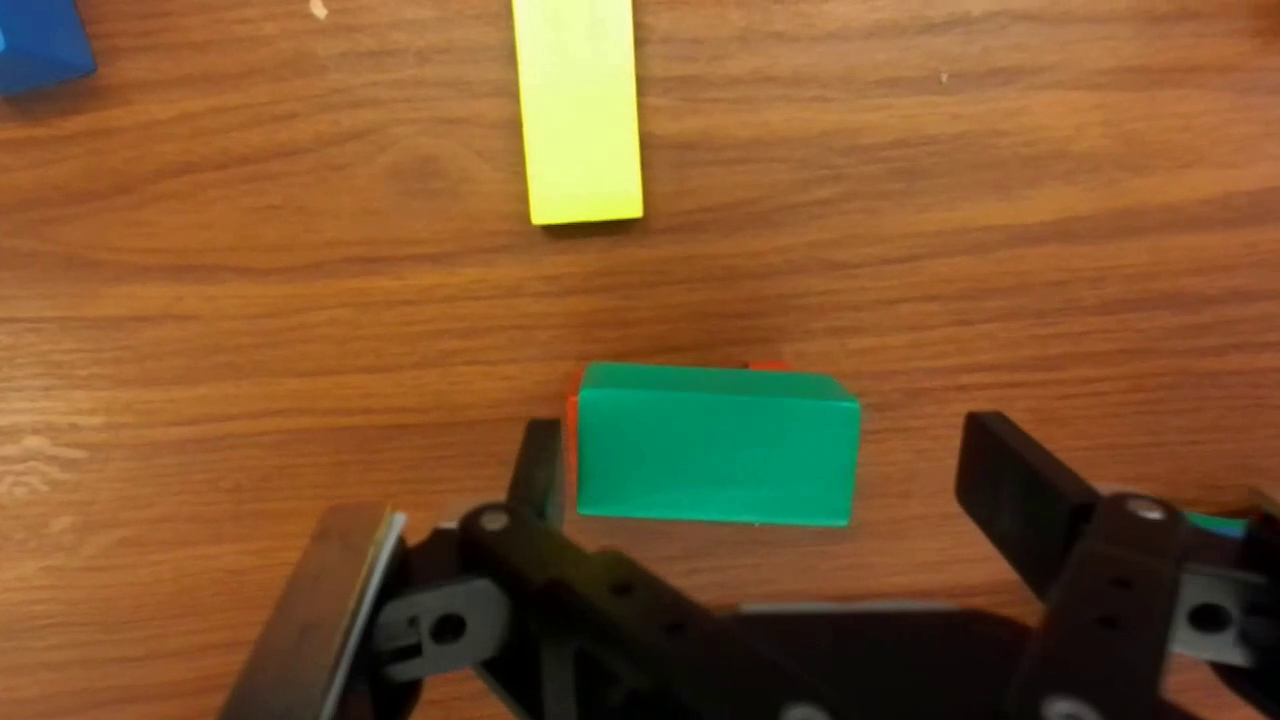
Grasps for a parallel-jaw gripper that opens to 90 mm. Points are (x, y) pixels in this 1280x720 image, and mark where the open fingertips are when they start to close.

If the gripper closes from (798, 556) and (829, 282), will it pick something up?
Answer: Yes

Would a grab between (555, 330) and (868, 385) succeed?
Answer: Yes

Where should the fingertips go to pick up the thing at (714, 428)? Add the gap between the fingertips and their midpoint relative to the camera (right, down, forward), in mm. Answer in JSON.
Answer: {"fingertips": [[541, 399], [868, 453]], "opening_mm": 85, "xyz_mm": [16, 16, 188]}

